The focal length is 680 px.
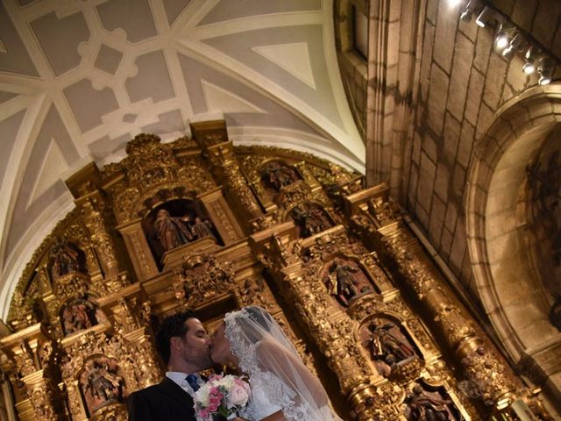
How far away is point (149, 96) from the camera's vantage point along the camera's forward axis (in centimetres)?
1147

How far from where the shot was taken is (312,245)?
31.5ft

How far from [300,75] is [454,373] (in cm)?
550

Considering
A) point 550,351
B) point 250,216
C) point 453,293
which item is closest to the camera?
point 550,351

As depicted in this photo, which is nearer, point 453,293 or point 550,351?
point 550,351

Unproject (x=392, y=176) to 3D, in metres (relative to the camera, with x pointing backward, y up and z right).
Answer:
(-9.55, 0.48, 1.58)

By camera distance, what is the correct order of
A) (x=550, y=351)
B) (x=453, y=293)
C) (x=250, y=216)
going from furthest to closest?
(x=250, y=216), (x=453, y=293), (x=550, y=351)

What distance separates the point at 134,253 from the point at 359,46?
4704 mm

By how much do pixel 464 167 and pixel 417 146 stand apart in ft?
3.45

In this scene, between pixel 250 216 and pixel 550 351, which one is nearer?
pixel 550 351

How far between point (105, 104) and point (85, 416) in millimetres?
5224

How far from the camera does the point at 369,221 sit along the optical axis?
378 inches

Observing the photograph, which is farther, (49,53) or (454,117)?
(49,53)

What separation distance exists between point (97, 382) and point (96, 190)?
143 inches

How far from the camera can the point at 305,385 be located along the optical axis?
13.0 ft

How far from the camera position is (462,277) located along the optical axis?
8.46 m

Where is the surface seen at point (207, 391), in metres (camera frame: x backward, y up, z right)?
(-4.01, -1.07, -0.43)

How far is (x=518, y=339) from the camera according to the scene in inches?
299

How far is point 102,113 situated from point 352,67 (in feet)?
13.9

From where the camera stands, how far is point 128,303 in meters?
9.10

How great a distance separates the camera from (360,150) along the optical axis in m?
11.0

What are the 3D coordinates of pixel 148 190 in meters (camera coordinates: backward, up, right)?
(-10.97, 0.32, -2.14)

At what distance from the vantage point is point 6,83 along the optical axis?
1007cm
